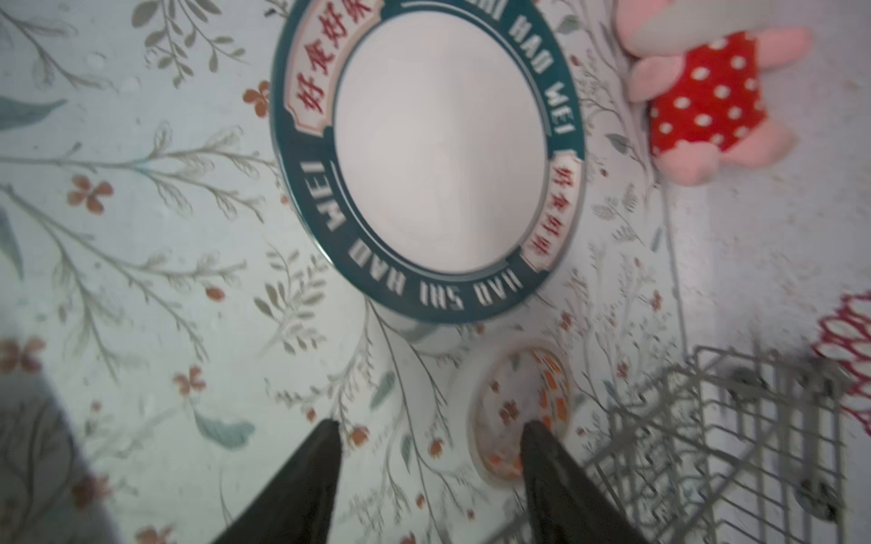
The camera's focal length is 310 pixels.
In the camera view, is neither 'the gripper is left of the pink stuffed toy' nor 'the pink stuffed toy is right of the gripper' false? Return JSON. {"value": "yes"}
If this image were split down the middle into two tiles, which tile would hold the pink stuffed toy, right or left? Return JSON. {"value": "right"}
